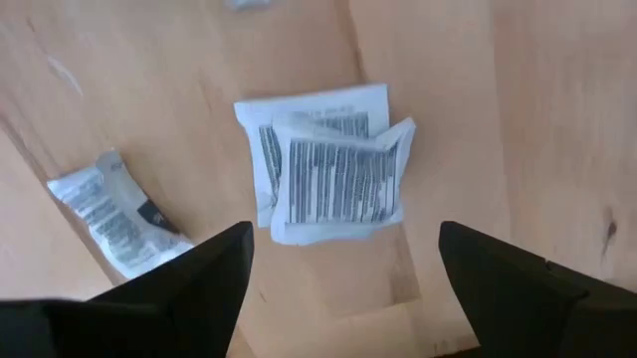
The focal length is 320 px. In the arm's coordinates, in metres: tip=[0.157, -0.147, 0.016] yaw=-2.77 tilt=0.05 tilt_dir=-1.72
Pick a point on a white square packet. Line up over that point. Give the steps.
White square packet: at (341, 169)
Spot straight below the gripper: (343, 207)
Gap right in the image ≈ -0.001 m
Gap up in the image ≈ 0.017 m
Image right, in the arm's axes = (cos(yaw), sin(yaw)) = (cos(-2.77), sin(-2.77)) = (-0.932, -0.363)
Image up, in the arm's axes = (-sin(yaw), cos(yaw)) = (0.363, -0.932)
Move = gap right × image right + gap up × image up = -0.001 × (-0.932, -0.363) + 0.017 × (0.363, -0.932) = (0.007, -0.015) m
Target = tip + move = (0.157, -0.147) + (0.007, -0.015) = (0.164, -0.162) m
Length of the move = √(0.007² + (-0.015)²) = 0.017 m
Lined up before the move (within 0.02 m)? 0.017 < 0.02, so yes
